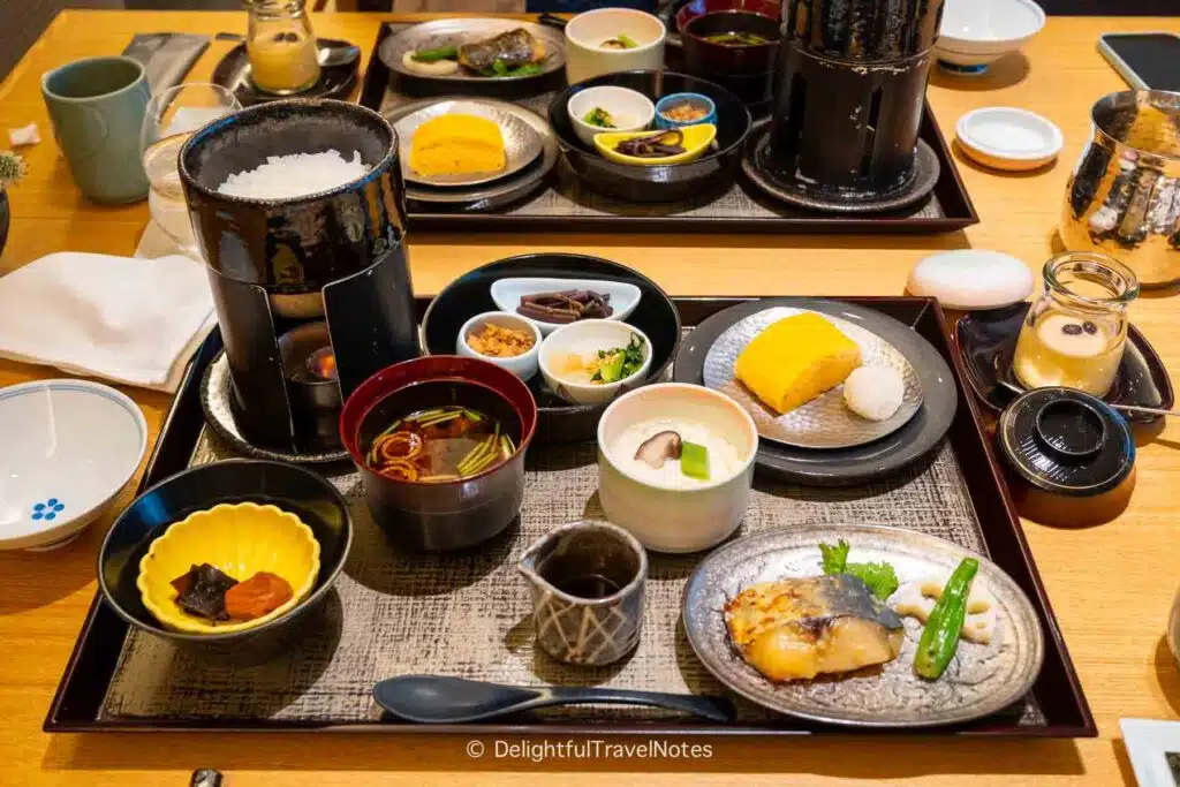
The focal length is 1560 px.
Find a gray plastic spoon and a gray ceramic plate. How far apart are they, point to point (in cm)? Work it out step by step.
Gray plastic spoon: pixel (514, 700), depth ≈ 68.9 cm
Gray ceramic plate: pixel (882, 685), depth ≈ 69.4 cm
Gap in the image plane ≈ 16.3 cm
Depth gap = 69.4 − 68.9 = 0.5 cm
Total distance = √(gap in the image plane² + depth gap²) = √(16.3² + 0.5²) = 16.3 cm
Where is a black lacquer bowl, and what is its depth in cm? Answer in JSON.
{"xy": [554, 266], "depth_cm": 91.8}
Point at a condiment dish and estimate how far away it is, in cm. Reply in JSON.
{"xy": [206, 497], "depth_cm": 74.5}
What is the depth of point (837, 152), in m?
0.996
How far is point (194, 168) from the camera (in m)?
0.744
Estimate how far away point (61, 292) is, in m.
0.908
